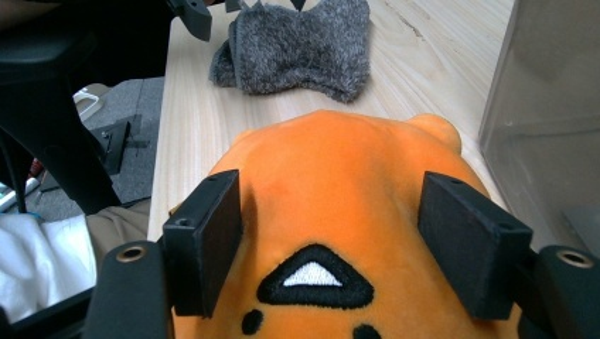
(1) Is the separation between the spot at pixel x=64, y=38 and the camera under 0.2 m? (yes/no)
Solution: no
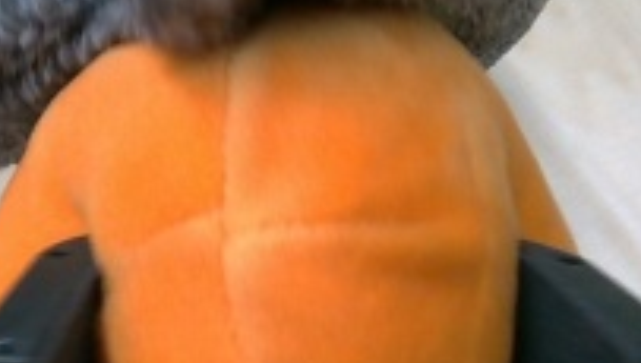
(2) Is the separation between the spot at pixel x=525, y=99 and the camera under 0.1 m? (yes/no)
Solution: no
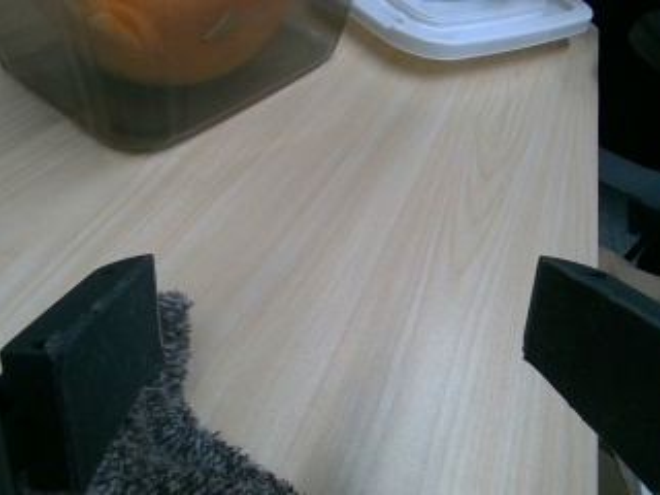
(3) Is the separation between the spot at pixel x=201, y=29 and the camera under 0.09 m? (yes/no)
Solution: no
